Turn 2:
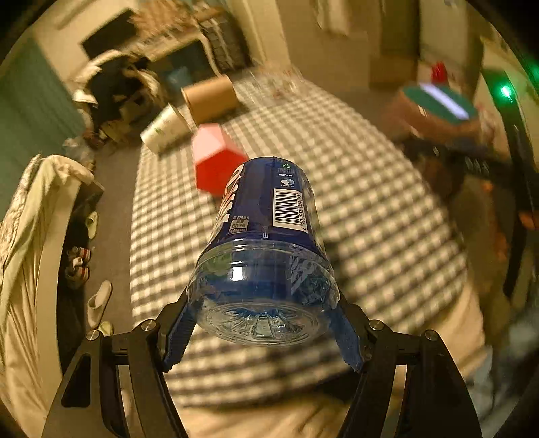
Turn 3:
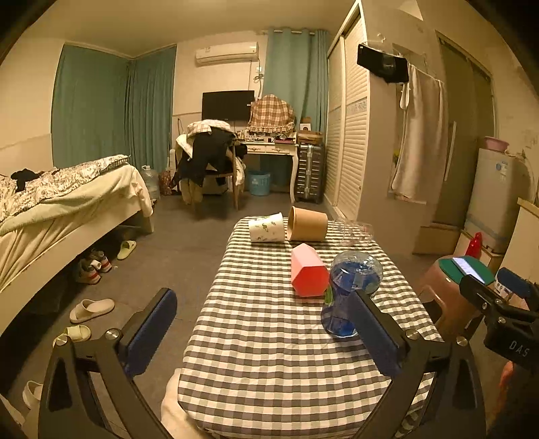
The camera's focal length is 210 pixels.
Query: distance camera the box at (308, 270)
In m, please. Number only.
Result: 0.316
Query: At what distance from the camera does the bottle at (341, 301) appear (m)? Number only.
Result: 0.234
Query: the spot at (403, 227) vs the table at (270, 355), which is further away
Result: spot at (403, 227)
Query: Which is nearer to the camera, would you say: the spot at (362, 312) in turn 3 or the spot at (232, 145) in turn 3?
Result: spot at (362, 312) in turn 3
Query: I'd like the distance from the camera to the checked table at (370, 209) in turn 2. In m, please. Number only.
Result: 0.194
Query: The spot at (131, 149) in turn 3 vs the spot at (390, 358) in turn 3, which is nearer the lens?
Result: spot at (390, 358) in turn 3
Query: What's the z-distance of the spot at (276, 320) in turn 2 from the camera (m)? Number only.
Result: 0.085
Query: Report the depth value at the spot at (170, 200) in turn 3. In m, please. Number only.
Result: 2.497
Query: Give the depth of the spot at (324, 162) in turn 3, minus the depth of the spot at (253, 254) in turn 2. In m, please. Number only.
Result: 2.458
